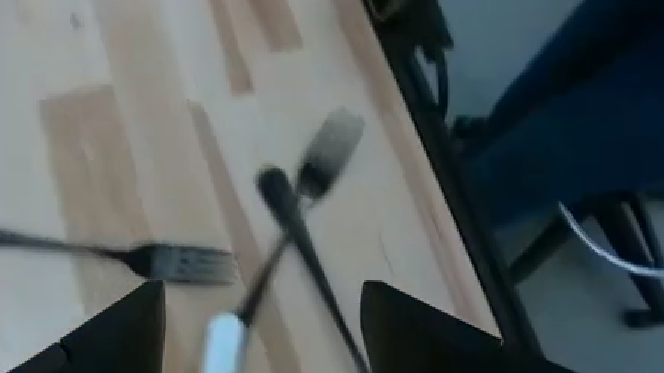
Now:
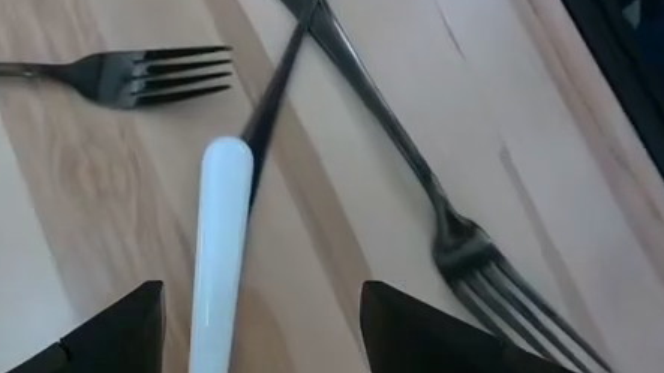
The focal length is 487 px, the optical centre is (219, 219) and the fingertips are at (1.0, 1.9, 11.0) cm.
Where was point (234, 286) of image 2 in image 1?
out of view
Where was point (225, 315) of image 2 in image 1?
out of view
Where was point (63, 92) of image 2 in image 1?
[121, 268]
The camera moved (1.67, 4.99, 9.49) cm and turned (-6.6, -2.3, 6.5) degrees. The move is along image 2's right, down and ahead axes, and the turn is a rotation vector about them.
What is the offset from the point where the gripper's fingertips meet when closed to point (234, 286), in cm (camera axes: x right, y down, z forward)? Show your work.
In image 1: out of view, so can't triangulate
Depth ≈ 17.1 cm
Right of the camera = (x - centre x) · depth / focal length = (234 - 219) · 17.1 / 487 = 0.5 cm
Down from the camera = (y - centre y) · depth / focal length = (286 - 219) · 17.1 / 487 = 2.4 cm
Offset = (right, down, depth) - fingertips = (0.5, 2.4, 17.1) - (1.0, 1.9, 11.0) = (-0.5, 0.5, 6.1) cm
If I closed now, would that point be between the fingertips? no
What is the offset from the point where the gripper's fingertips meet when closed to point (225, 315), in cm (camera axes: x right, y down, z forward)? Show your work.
In image 1: out of view, so can't triangulate
Depth ≈ 16.9 cm
Right of the camera = (x - centre x) · depth / focal length = (225 - 219) · 16.9 / 487 = 0.2 cm
Down from the camera = (y - centre y) · depth / focal length = (315 - 219) · 16.9 / 487 = 3.3 cm
Offset = (right, down, depth) - fingertips = (0.2, 3.3, 16.9) - (1.0, 1.9, 11.0) = (-0.8, 1.4, 5.9) cm
If I closed now, would that point be between the fingertips? no
